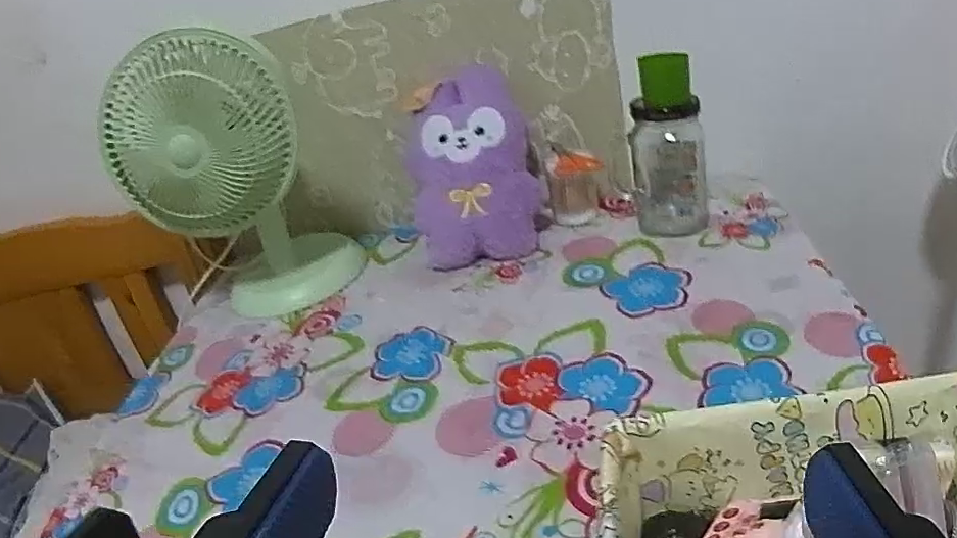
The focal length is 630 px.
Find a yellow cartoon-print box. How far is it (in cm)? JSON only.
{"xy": [701, 459], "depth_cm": 29.3}
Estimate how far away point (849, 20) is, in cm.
69.2
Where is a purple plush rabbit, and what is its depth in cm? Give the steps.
Position in the image: (479, 197)
Edge pixels: (410, 175), (526, 156)
Size in the image = √((526 - 410)² + (175 - 156)²) = 118 px
Real size ≈ 12.9 cm
Distance from the camera = focal length · real size / size in the image = 630 · 12.9 / 118 = 68.9 cm
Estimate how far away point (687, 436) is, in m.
0.287
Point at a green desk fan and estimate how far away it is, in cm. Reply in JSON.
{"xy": [201, 141], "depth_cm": 49.5}
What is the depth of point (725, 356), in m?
0.476
